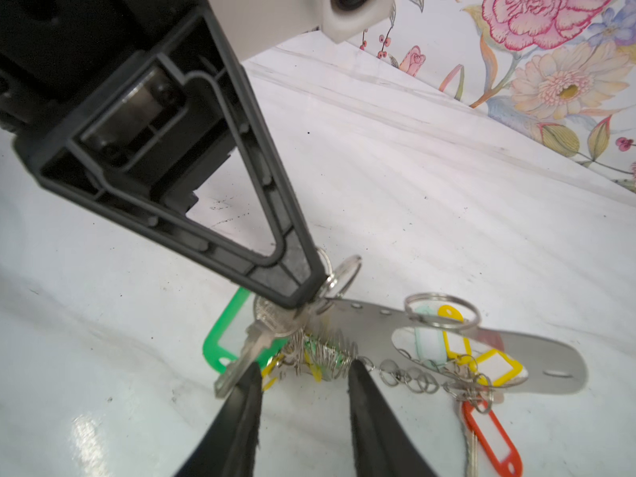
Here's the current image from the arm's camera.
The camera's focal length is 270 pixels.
What distance is point [415, 413] from the camera at? (in centimeters) Write numbers in words.

twenty-one centimetres

Need depth of point [506, 263] from the camera. (in centimeters) Write numbers in words.

thirty centimetres

Is point [84, 164] less than 10 centimetres from the camera? Answer yes or no.

yes

